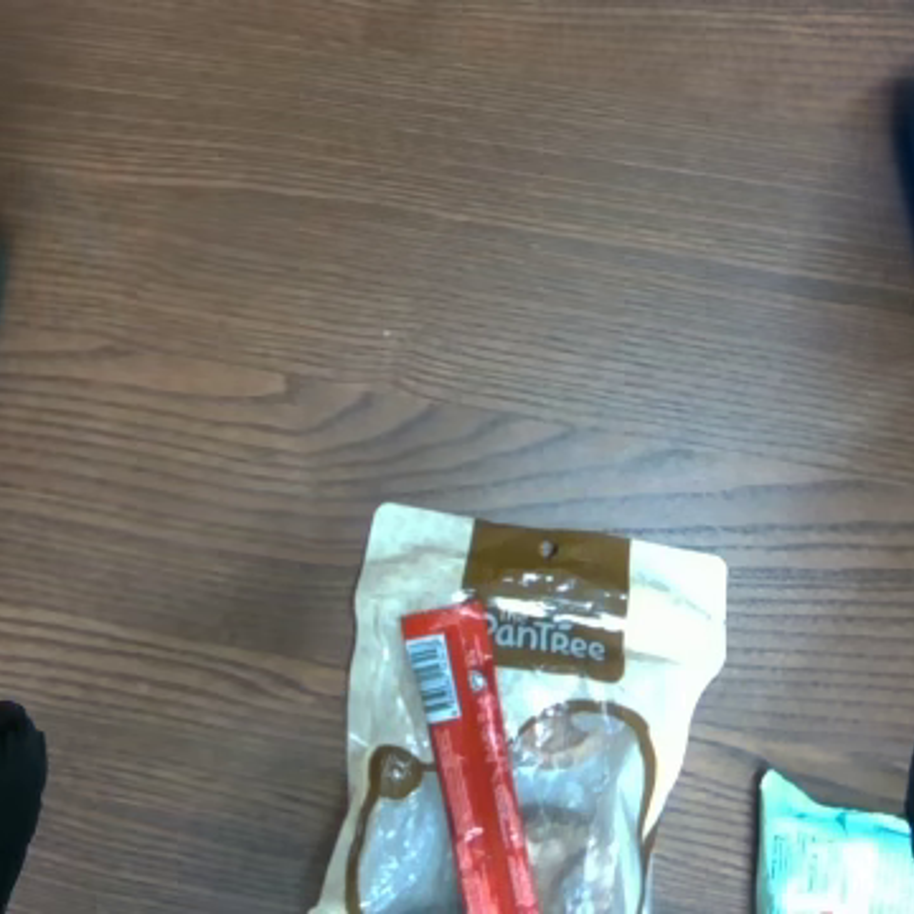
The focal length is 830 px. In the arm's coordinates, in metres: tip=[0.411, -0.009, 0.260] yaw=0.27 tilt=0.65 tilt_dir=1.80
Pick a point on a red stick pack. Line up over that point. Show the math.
Red stick pack: pixel (448, 633)
Spot straight below the gripper: (444, 662)
Offset right in the picture ≈ 0.001 m
Offset up in the picture ≈ 0.011 m
Picture right, in the arm's axes = (cos(yaw), sin(yaw)) = (cos(0.27), sin(0.27)) = (0.964, 0.267)
Picture up, in the arm's axes = (-sin(yaw), cos(yaw)) = (-0.267, 0.964)
Move = offset right × picture right + offset up × picture up = 0.001 × (0.964, 0.267) + 0.011 × (-0.267, 0.964) = (-0.002, 0.011) m
Target = tip + move = (0.411, -0.009) + (-0.002, 0.011) = (0.409, 0.002) m
Distance to move = √((-0.002)² + 0.011²) = 0.011 m
Lined up before the move (within 0.02 m)? 0.011 < 0.02, so yes
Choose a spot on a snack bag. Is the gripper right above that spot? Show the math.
Snack bag: pixel (605, 605)
Spot straight below the gripper: (444, 662)
Offset right in the picture ≈ 0.067 m
Offset up in the picture ≈ 0.023 m
Picture right, in the arm's axes = (cos(yaw), sin(yaw)) = (cos(0.27), sin(0.27)) = (0.964, 0.267)
Picture up, in the arm's axes = (-sin(yaw), cos(yaw)) = (-0.267, 0.964)
Move = offset right × picture right + offset up × picture up = 0.067 × (0.964, 0.267) + 0.023 × (-0.267, 0.964) = (0.058, 0.040) m
Target = tip + move = (0.411, -0.009) + (0.058, 0.040) = (0.469, 0.031) m
Distance to move = √(0.058² + 0.040²) = 0.070 m
Lined up (within 0.02 m)? 0.070 ≥ 0.02, so no
